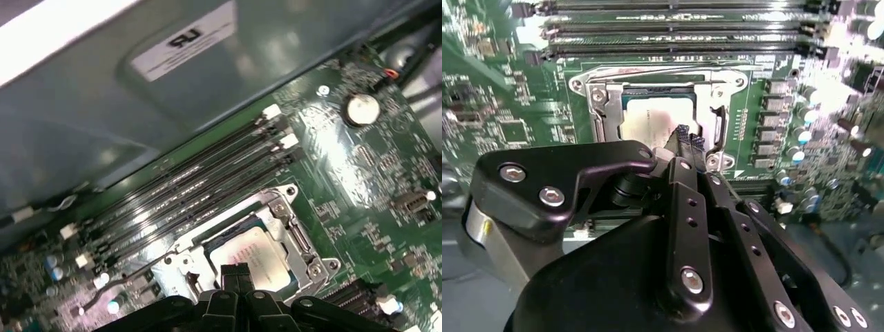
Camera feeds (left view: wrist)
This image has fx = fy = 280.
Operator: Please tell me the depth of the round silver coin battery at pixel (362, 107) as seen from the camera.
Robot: 17.4 cm
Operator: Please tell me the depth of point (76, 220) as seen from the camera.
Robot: 18.7 cm
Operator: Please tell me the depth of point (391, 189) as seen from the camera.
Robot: 17.8 cm
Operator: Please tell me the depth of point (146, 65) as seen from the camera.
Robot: 7.4 cm
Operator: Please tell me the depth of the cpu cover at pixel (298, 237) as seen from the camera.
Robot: 17.4 cm
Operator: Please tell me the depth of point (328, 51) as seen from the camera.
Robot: 17.4 cm
